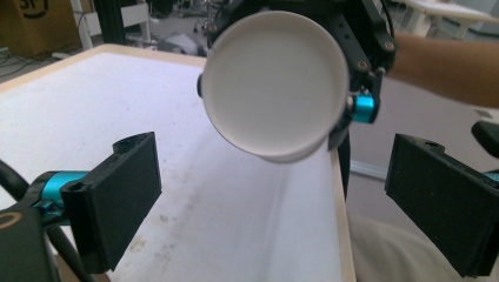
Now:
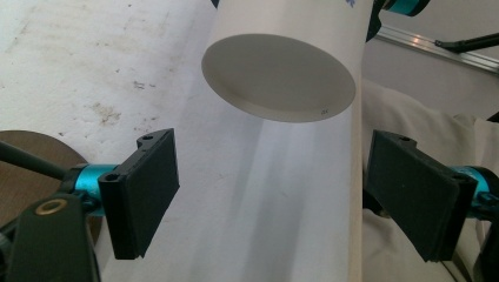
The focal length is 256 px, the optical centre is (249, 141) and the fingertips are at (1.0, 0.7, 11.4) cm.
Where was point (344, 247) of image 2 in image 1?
out of view
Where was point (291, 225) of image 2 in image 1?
out of view
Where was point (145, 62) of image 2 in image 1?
[170, 201]
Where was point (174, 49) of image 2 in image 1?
[194, 191]
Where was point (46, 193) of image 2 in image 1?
out of view
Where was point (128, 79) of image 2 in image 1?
[156, 213]
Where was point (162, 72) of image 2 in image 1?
[183, 208]
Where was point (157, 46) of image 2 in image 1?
[181, 189]
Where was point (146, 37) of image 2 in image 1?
[173, 182]
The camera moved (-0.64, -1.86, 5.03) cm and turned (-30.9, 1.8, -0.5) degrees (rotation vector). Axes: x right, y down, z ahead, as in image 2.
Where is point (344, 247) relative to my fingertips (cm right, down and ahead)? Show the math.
In image 1: out of view, so can't triangulate
Depth by eye ≈ 16.0 cm
Right of the camera = (x − centre x) × depth ÷ focal length = (344 − 249) × 16.0 ÷ 256 = 5.9 cm
Down from the camera = (y − centre y) × depth ÷ focal length = (247 − 141) × 16.0 ÷ 256 = 6.6 cm
From the fingertips = (right, down, depth) − fingertips = (5.9, 6.6, 16.0) − (1.0, 0.7, 11.4) = (4.9, 5.9, 4.6) cm
Between the fingers? no
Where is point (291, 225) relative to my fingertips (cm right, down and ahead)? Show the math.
In image 1: out of view, so can't triangulate
Depth by eye ≈ 16.1 cm
Right of the camera = (x − centre x) × depth ÷ focal length = (291 − 249) × 16.1 ÷ 256 = 2.6 cm
Down from the camera = (y − centre y) × depth ÷ focal length = (225 − 141) × 16.1 ÷ 256 = 5.3 cm
From the fingertips = (right, down, depth) − fingertips = (2.6, 5.3, 16.1) − (1.0, 0.7, 11.4) = (1.6, 4.6, 4.7) cm
Between the fingers? no
